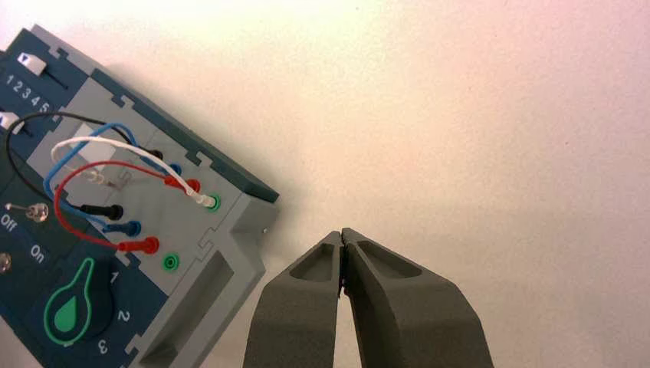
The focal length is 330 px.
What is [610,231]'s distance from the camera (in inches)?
10.94

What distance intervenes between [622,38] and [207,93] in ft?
1.406

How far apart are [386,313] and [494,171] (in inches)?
10.82

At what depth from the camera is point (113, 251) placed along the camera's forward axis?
26.7cm

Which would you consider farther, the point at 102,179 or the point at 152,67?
the point at 152,67

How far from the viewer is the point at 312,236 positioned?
0.327 meters

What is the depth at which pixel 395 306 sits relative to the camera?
7.4 cm

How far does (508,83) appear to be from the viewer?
32.0 cm

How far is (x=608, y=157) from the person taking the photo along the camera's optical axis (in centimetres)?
29.0

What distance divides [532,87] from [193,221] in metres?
0.336

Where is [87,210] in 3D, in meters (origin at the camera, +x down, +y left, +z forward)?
(0.022, 0.181, 0.248)

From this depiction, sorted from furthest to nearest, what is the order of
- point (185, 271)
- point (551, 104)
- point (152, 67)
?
point (152, 67), point (551, 104), point (185, 271)

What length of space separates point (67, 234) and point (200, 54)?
0.244 m

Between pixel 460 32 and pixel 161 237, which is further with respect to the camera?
pixel 460 32

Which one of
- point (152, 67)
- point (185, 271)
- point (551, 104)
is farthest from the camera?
point (152, 67)

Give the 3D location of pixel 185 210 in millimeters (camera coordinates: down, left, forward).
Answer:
(23, 111, 263)

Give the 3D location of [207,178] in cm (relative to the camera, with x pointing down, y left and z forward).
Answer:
(-0.3, 9.4, 26.5)

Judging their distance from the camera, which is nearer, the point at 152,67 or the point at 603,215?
the point at 603,215

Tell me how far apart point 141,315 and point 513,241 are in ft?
1.049

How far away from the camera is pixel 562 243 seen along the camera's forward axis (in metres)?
0.283

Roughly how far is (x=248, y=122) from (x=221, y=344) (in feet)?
0.767

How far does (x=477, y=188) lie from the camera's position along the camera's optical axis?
30.6 centimetres

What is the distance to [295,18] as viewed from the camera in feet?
1.247
